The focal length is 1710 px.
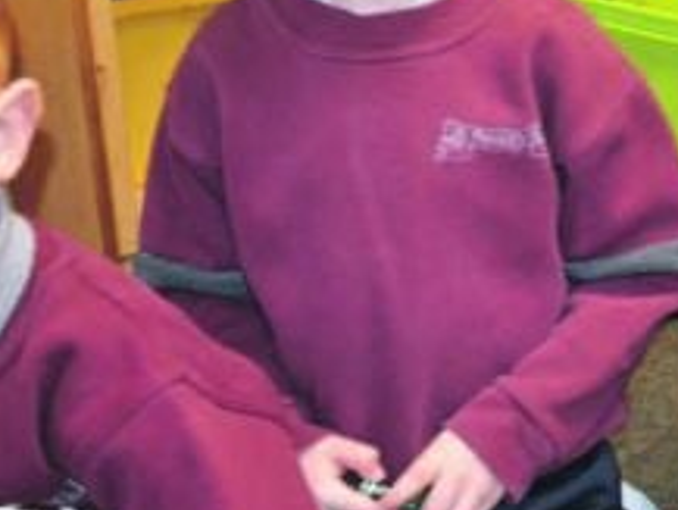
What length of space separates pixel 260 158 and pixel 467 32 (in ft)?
0.56

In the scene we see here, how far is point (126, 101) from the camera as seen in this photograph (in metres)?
2.13

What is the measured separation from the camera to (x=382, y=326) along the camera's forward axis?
4.04 feet

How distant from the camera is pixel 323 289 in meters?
1.24

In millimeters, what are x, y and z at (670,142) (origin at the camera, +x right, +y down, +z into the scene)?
(245, -84, 1257)

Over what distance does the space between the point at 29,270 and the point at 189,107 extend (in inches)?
11.3

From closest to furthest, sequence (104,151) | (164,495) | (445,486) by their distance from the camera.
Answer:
(164,495)
(445,486)
(104,151)

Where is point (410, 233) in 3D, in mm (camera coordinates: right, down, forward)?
(51, -15, 1221)

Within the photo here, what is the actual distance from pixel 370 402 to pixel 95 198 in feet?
2.36

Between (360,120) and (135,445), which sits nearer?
(135,445)

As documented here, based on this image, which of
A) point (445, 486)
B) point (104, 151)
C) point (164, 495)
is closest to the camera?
point (164, 495)

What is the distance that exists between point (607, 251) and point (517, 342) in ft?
0.32

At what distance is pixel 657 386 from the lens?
1.84 meters

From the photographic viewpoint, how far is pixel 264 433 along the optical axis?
103 centimetres

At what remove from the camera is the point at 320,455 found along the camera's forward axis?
3.93 feet

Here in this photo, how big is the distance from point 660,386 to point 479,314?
26.5 inches

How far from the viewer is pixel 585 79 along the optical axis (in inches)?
48.4

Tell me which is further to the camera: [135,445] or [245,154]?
[245,154]

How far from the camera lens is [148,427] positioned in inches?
39.0

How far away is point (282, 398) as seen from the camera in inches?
48.5

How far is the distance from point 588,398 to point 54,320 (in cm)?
39

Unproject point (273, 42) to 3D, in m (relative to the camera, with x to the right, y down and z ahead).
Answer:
(-0.05, -0.15, 1.26)
